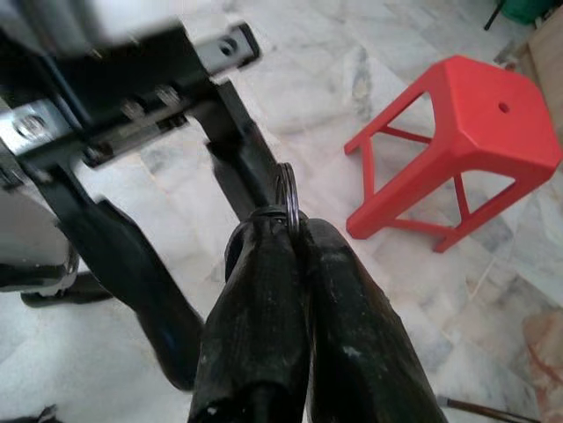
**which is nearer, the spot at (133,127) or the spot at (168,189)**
The spot at (133,127)

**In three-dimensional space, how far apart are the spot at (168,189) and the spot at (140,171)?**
~9 centimeters

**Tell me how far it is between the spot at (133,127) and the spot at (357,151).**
~106 centimeters

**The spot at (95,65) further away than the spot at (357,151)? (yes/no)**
No

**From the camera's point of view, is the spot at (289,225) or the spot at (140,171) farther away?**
The spot at (140,171)

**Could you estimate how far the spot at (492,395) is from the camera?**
~91 centimeters

